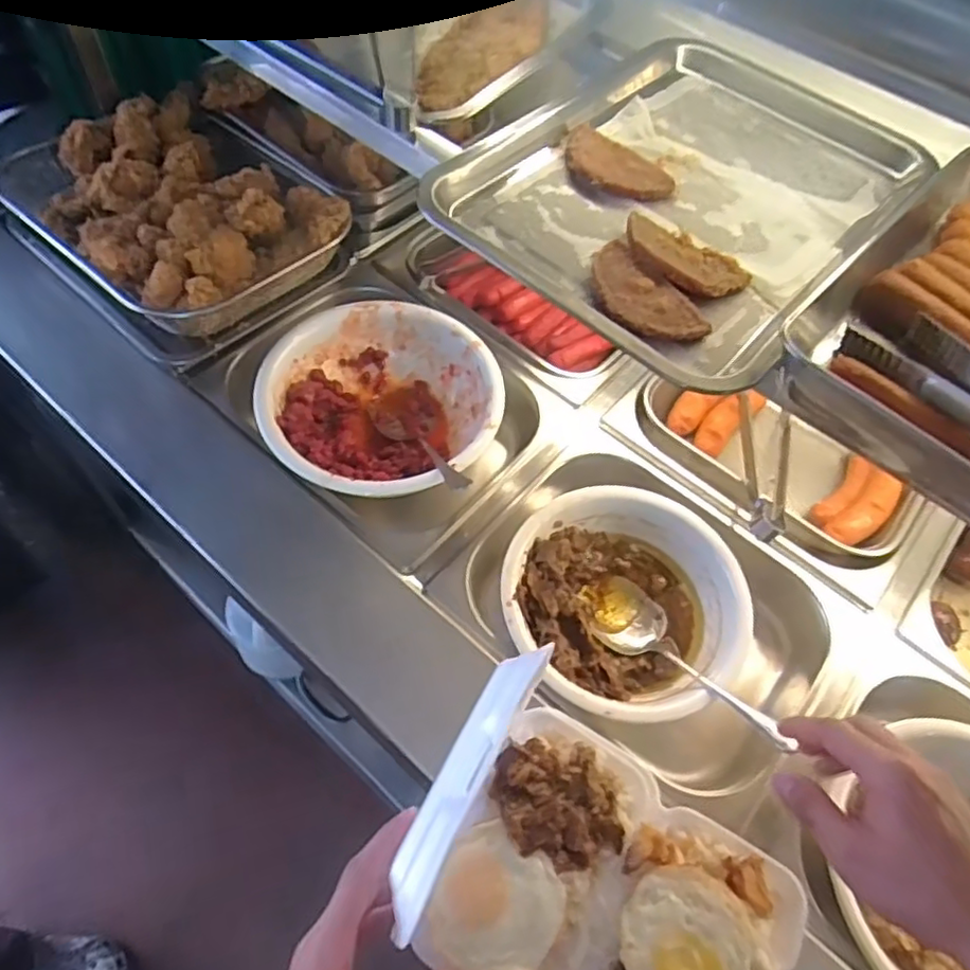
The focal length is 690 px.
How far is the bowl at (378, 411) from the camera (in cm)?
73.5
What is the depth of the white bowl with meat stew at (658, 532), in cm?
64.0
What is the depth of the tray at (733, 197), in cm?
49.4
